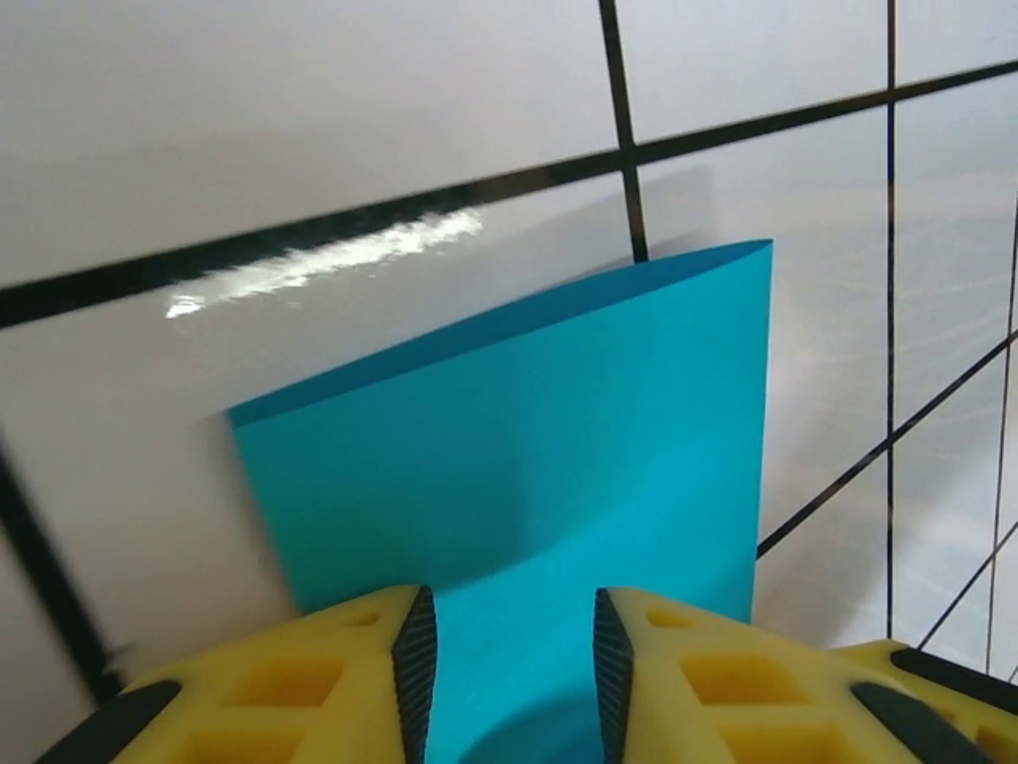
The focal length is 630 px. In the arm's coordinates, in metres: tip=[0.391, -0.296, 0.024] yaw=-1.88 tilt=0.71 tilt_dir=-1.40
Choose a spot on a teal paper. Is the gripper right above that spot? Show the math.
Teal paper: pixel (549, 449)
Spot straight below the gripper: (480, 591)
Gap right in the image ≈ 0.012 m
Gap up in the image ≈ 0.023 m
Image right, in the arm's axes = (cos(yaw), sin(yaw)) = (cos(-1.88), sin(-1.88)) = (-0.304, -0.953)
Image up, in the arm's axes = (-sin(yaw), cos(yaw)) = (0.953, -0.304)
Move = gap right × image right + gap up × image up = 0.012 × (-0.304, -0.953) + 0.023 × (0.953, -0.304) = (0.018, -0.018) m
Goal = tip + move = (0.391, -0.296) + (0.018, -0.018) = (0.409, -0.314) m
Distance to move = √(0.018² + (-0.018)²) = 0.025 m
Lined up (within 0.02 m)? 0.025 ≥ 0.02, so no
